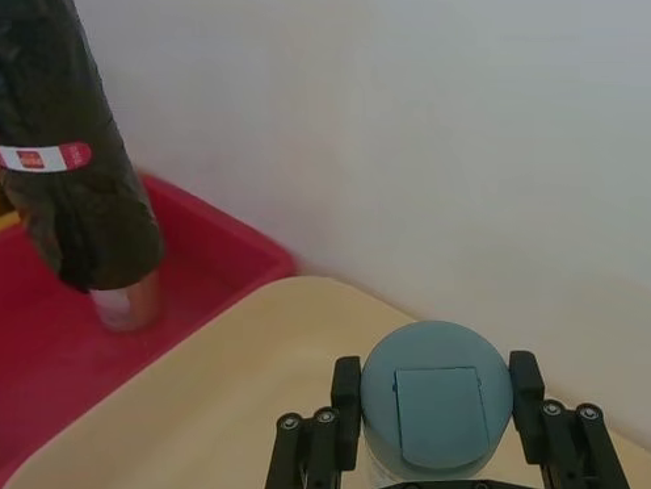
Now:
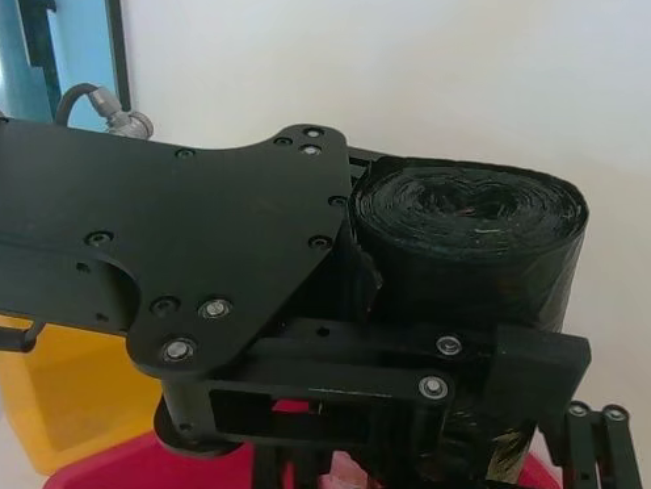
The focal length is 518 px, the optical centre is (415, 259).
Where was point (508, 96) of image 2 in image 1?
out of view
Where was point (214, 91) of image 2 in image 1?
out of view
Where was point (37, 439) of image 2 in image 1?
out of view
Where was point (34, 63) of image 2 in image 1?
out of view
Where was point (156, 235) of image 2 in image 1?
out of view
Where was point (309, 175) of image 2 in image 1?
out of view
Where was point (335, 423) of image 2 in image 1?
on the gripper
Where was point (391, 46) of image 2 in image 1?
out of view
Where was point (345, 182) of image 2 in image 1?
out of view
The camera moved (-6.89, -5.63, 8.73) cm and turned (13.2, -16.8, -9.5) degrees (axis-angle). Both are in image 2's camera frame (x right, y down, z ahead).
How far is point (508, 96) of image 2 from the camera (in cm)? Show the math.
Same point in image 1: out of view, so can't triangulate
Depth by eye: about 29.2 cm
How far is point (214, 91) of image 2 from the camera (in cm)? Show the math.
Same point in image 1: out of view, so can't triangulate
Depth by eye: about 56.9 cm
